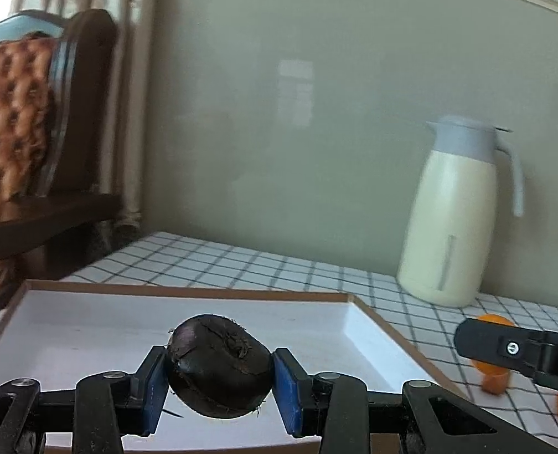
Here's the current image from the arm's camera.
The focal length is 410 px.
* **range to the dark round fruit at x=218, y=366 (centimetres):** 12.2
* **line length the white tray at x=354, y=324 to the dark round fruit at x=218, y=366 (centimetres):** 31.3
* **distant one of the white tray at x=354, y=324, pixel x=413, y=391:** white tray at x=354, y=324
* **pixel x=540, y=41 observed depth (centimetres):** 59.3
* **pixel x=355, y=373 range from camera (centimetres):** 35.5
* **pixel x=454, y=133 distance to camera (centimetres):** 54.0
